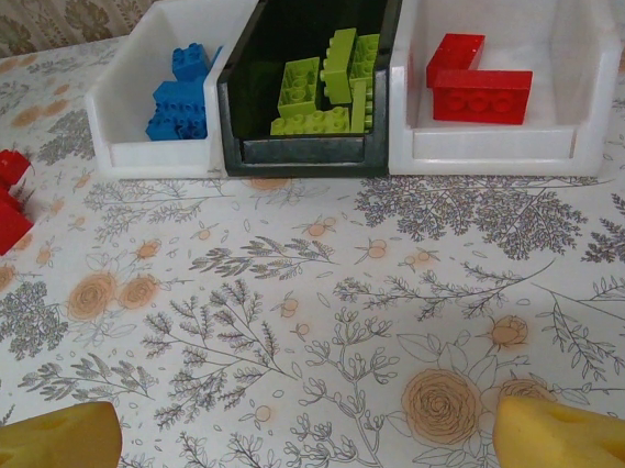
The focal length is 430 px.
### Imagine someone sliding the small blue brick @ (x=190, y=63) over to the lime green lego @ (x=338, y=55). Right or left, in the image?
right

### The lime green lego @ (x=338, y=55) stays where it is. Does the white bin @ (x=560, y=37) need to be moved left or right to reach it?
left

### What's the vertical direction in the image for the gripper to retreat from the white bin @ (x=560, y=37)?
down

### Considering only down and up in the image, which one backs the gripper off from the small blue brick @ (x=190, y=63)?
down

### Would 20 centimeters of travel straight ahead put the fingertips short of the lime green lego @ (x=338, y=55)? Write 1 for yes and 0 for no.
1

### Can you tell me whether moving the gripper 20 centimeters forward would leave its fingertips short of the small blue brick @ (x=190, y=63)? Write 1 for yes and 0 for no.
1

